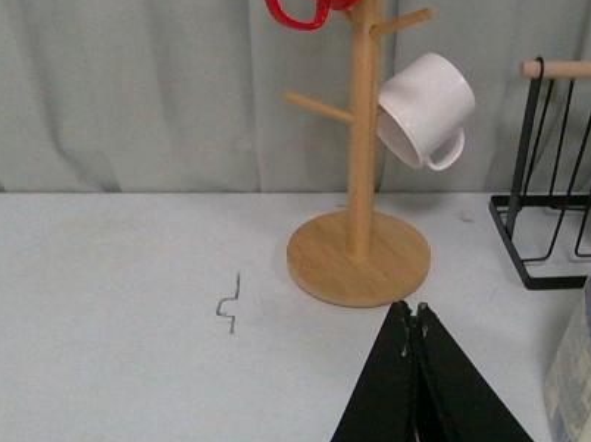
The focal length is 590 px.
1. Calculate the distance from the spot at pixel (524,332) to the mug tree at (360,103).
approx. 21.8 cm
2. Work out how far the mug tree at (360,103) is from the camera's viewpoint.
approx. 42.8 cm
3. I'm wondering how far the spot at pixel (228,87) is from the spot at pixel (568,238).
approx. 34.5 cm
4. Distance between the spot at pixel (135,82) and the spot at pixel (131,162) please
approx. 9.6 cm
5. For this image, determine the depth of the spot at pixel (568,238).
approx. 53.3 cm
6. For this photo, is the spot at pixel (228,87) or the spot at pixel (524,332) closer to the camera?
the spot at pixel (524,332)
